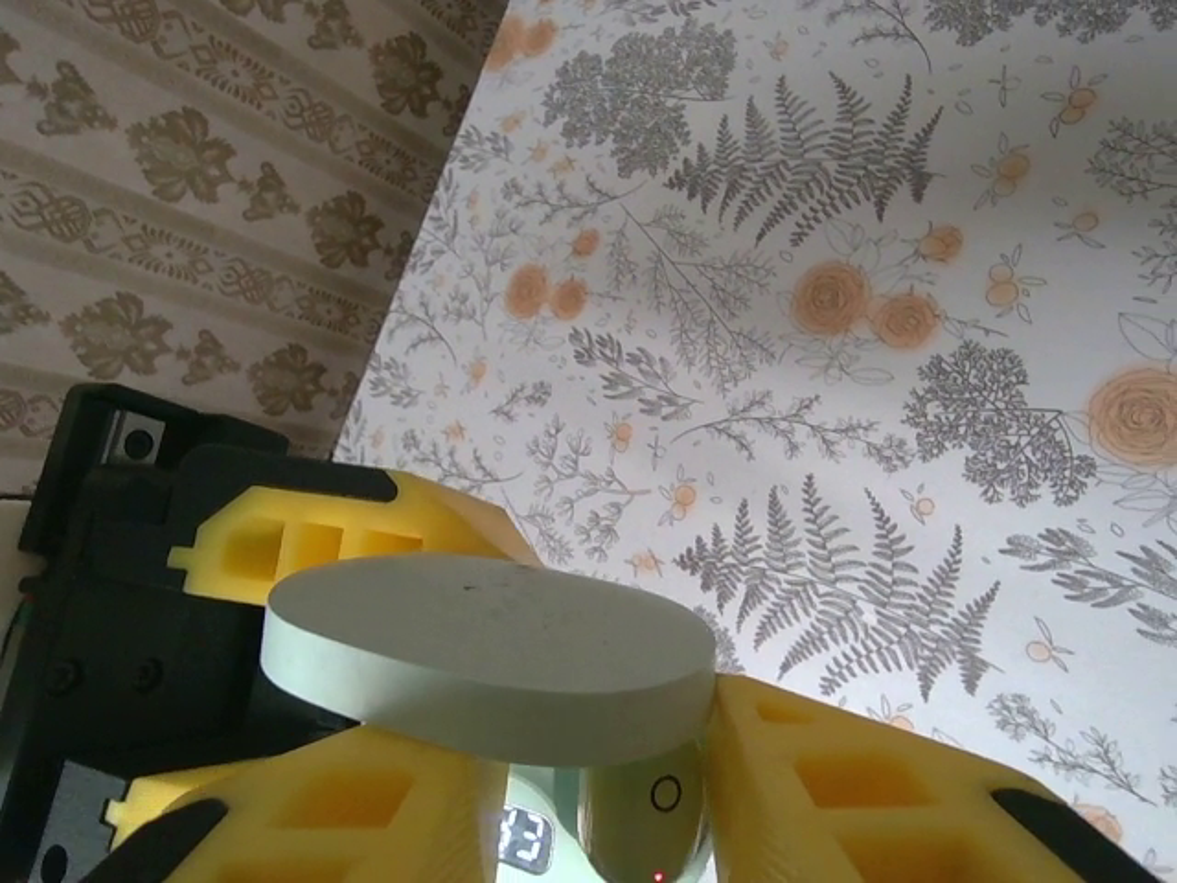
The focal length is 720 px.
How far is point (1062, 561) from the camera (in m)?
0.294
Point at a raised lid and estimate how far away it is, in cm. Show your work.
Pixel: (488, 653)
Endpoints: (268, 610), (708, 705)
Size in pixels = sqrt((708 - 268)^2 + (705 - 610)^2) = 450 px
Actual size: about 5.3 cm
Depth = focal length * actual size / size in pixels = 720 * 5.3 / 450 = 8.5 cm
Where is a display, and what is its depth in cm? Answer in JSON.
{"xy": [521, 843], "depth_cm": 10.4}
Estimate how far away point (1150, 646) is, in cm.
27.2
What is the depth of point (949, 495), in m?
0.323
